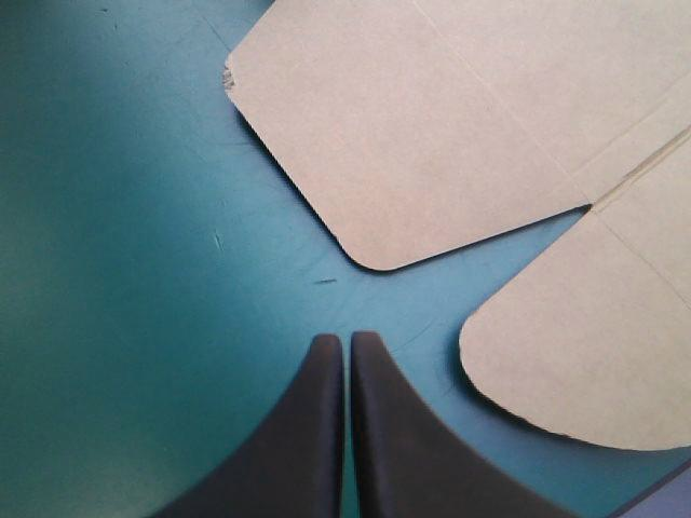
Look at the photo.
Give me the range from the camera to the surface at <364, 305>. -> 22cm
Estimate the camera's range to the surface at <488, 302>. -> 22cm
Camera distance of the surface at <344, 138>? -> 25cm
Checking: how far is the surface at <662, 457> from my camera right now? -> 20cm
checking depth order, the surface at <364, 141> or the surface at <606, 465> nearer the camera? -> The surface at <606, 465>
